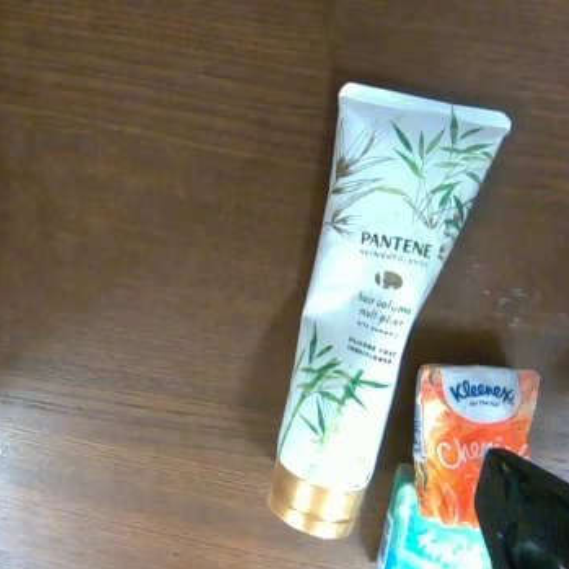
Operator: lateral offset of the Pantene tube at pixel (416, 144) from the end effector's fingertips.
Robot: right: 0.088m
Operator: To center the green packet on the gripper's axis, what sideways and vertical motion is required?
Robot: right: 0.112m, down: 0.170m
Operator: Before grasping, in my camera's picture, do I need to go up or down to point straight at the Pantene tube?
Robot: up
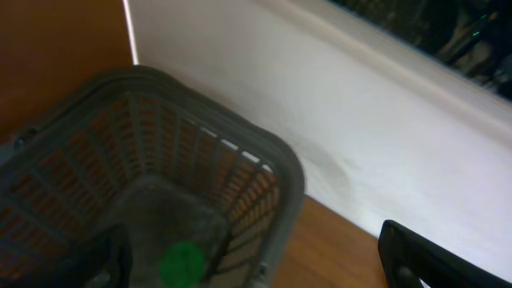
Operator: lateral offset of the basket at pixel (141, 156) from the end effector's fingertips.
Robot: left: 0.210m
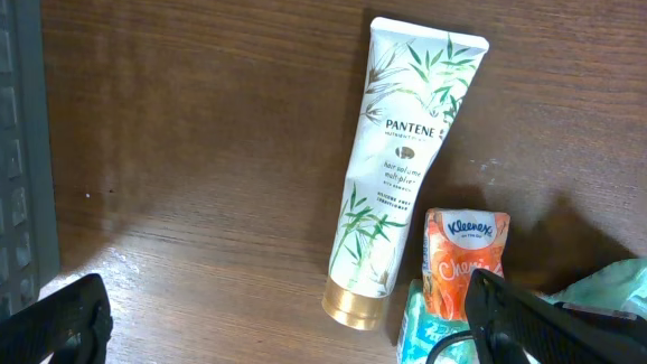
Operator: lateral offset of the Pantene tube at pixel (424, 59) from the end effector's fingertips.
Robot: right: 0.088m
